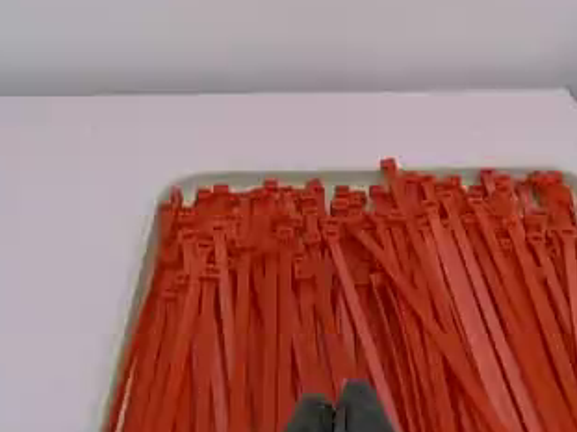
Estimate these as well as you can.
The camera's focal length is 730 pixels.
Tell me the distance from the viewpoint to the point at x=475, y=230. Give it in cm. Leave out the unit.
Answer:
39.9
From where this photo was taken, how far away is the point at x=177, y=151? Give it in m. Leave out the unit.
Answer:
0.494
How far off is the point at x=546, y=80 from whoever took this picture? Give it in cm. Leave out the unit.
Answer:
58.4
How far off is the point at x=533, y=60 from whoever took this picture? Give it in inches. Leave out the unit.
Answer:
22.6
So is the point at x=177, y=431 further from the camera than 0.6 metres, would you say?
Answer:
no
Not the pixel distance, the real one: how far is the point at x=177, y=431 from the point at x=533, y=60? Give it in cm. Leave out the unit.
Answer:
42.0
